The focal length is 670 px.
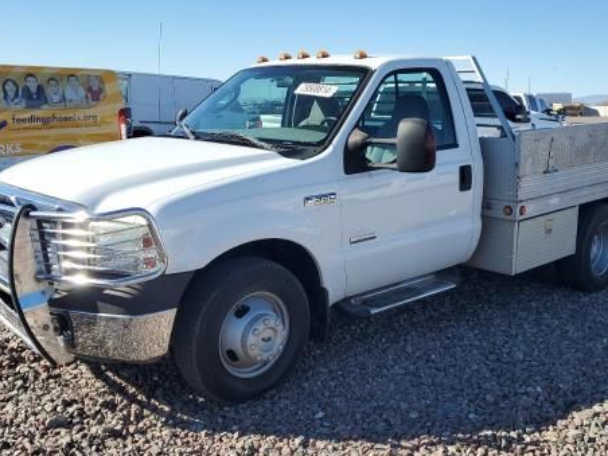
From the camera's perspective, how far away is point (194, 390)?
13.1 ft

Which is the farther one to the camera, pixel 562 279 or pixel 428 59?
pixel 562 279

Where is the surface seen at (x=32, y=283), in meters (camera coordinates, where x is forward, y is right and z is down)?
(3.43, -1.37, 0.28)

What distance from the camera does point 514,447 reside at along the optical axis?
3.49 m

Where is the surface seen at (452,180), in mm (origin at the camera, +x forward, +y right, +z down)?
(4774, 1060, -336)

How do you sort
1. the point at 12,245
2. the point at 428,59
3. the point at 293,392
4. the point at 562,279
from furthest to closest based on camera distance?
the point at 562,279 > the point at 428,59 > the point at 293,392 > the point at 12,245

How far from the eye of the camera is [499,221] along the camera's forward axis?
201 inches

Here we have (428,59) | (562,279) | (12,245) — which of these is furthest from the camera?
(562,279)

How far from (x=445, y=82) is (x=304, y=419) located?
8.61ft

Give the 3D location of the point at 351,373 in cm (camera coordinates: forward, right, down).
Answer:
(433, 31, 94)

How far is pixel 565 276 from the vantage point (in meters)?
6.03

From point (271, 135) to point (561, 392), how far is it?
2.44 meters

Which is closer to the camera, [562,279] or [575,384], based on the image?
[575,384]

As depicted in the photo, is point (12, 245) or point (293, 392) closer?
point (12, 245)

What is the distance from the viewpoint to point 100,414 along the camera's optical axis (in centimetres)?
378

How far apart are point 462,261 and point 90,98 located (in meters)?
8.85

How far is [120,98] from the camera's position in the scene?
41.0 ft

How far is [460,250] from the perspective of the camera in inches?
197

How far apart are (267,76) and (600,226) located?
11.1 feet

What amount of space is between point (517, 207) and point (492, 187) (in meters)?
0.25

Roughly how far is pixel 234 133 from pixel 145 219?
132cm

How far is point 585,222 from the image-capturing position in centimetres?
596

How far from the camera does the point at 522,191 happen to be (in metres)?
5.01
